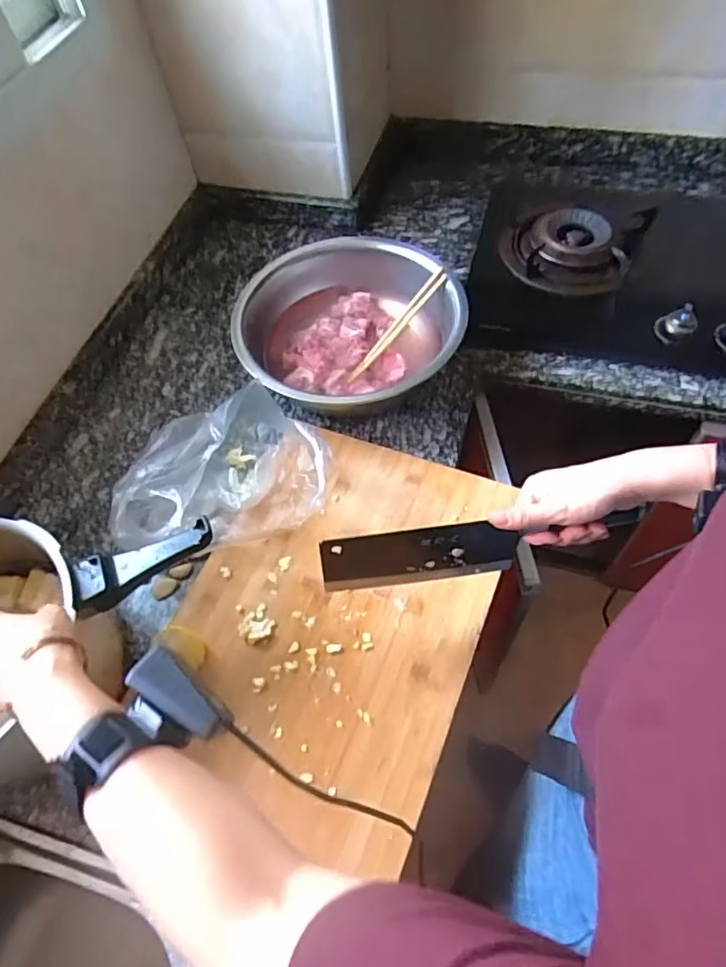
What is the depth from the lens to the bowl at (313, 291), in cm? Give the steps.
Opposite edges: (230, 321), (468, 321)
Real span across the line of sight ~ 33.4 cm
Span in the image = 468 - 230 = 238 px
Focal length ~ 580 px
Depth = focal length * real span / span in the image = 580 * 33.4 / 238 = 81.4 cm
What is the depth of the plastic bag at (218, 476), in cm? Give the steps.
Opposite edges: (110, 537), (319, 435)
Real span across the line of sight ~ 27.6 cm
Span in the image = sqrt((319 - 110)**2 + (537 - 435)**2) = 233 px
Depth = focal length * real span / span in the image = 580 * 27.6 / 233 = 68.7 cm
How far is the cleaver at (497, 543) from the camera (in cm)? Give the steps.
Opposite edges: (319, 560), (637, 518)
Real span across the line of sight ~ 30.9 cm
Span in the image = sqrt((637 - 319)**2 + (560 - 518)**2) = 321 px
Depth = focal length * real span / span in the image = 580 * 30.9 / 321 = 55.8 cm
